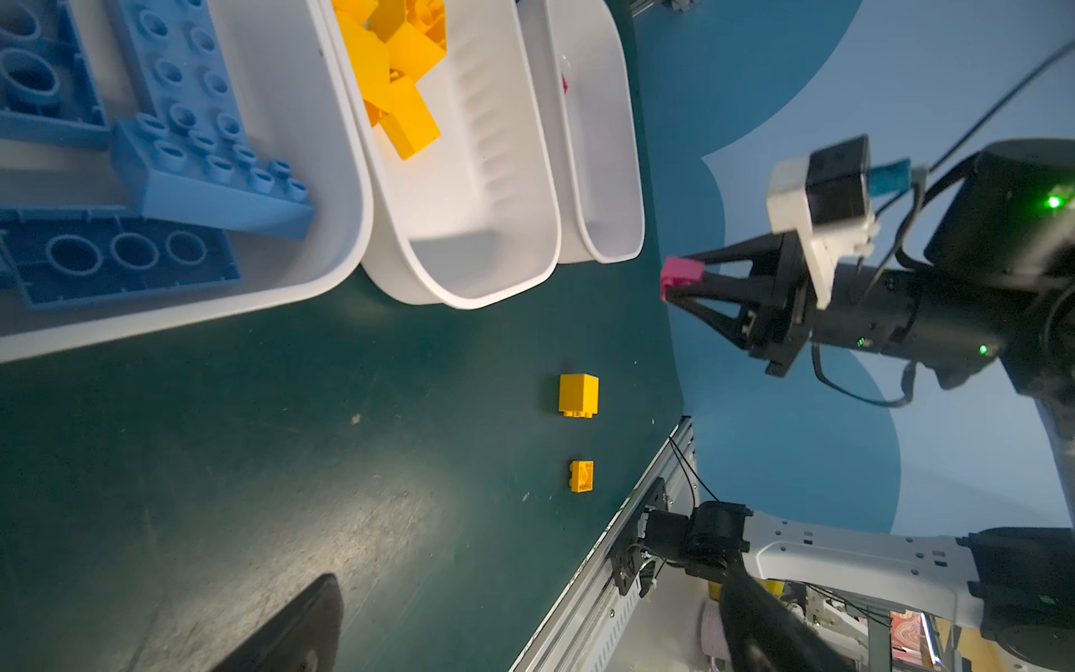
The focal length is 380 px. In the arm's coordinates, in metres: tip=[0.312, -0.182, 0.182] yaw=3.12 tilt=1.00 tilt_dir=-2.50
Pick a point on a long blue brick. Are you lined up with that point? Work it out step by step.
Long blue brick: pixel (192, 180)
Spot straight below the gripper: (274, 483)
Offset right in the picture ≈ -0.048 m
Offset up in the picture ≈ 0.121 m
Picture right, in the arm's axes = (cos(yaw), sin(yaw)) = (cos(3.12), sin(3.12)) = (-1.000, 0.022)
Picture up, in the arm's axes = (-sin(yaw), cos(yaw)) = (-0.022, -1.000)
Move = offset right × picture right + offset up × picture up = -0.048 × (-1.000, 0.022) + 0.121 × (-0.022, -1.000) = (0.045, -0.122) m
Goal = tip + move = (0.312, -0.182) + (0.045, -0.122) = (0.357, -0.304) m
Distance to move = √(0.045² + (-0.122)²) = 0.130 m
Lined up (within 0.02 m)? 0.130 ≥ 0.02, so no
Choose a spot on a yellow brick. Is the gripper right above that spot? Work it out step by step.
Yellow brick: pixel (576, 383)
Spot straight below the gripper: (274, 483)
Offset right in the picture ≈ 0.274 m
Offset up in the picture ≈ 0.054 m
Picture right, in the arm's axes = (cos(yaw), sin(yaw)) = (cos(3.12), sin(3.12)) = (-1.000, 0.022)
Picture up, in the arm's axes = (-sin(yaw), cos(yaw)) = (-0.022, -1.000)
Move = offset right × picture right + offset up × picture up = 0.274 × (-1.000, 0.022) + 0.054 × (-0.022, -1.000) = (-0.275, -0.048) m
Goal = tip + move = (0.312, -0.182) + (-0.275, -0.048) = (0.037, -0.230) m
Distance to move = √((-0.275)² + (-0.048)²) = 0.279 m
Lined up (within 0.02 m)? 0.279 ≥ 0.02, so no
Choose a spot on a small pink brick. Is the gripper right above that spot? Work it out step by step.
Small pink brick: pixel (681, 271)
Spot straight below the gripper: (274, 483)
Offset right in the picture ≈ 0.237 m
Offset up in the picture ≈ 0.136 m
Picture right, in the arm's axes = (cos(yaw), sin(yaw)) = (cos(3.12), sin(3.12)) = (-1.000, 0.022)
Picture up, in the arm's axes = (-sin(yaw), cos(yaw)) = (-0.022, -1.000)
Move = offset right × picture right + offset up × picture up = 0.237 × (-1.000, 0.022) + 0.136 × (-0.022, -1.000) = (-0.240, -0.131) m
Goal = tip + move = (0.312, -0.182) + (-0.240, -0.131) = (0.072, -0.313) m
Distance to move = √((-0.240)² + (-0.131)²) = 0.273 m
Lined up (within 0.02 m)? 0.273 ≥ 0.02, so no
